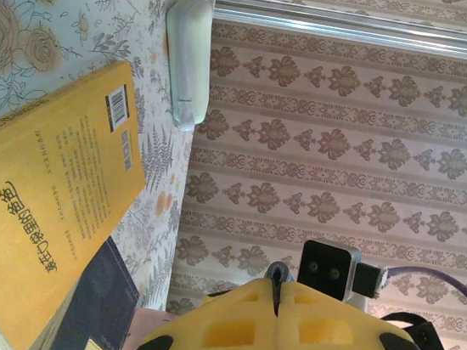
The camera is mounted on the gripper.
camera fixed. does the yellow book at (x=69, y=173) move left or right to get centred horizontally?
right
On the screen, to get to the yellow book at (x=69, y=173), which vertical direction does the navy book at (x=78, y=345) need to take?
up
Need to move the gripper away from the navy book at (x=78, y=345) — which way sideways should it go?
right
